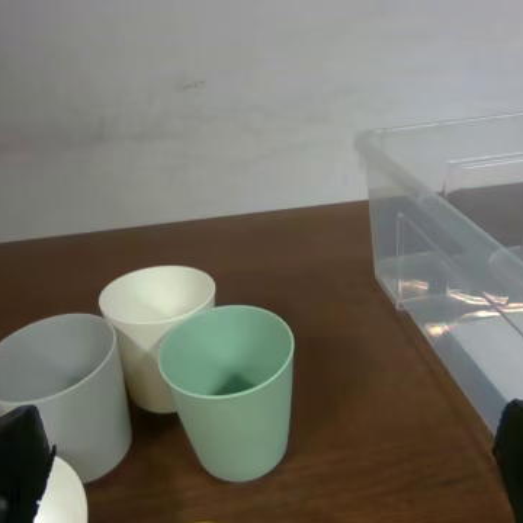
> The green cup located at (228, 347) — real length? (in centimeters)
10 centimeters
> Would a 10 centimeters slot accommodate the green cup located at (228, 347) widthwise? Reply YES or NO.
YES
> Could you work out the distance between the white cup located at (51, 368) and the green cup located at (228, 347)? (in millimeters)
116 millimeters
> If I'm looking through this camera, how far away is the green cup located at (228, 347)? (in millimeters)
305 millimeters
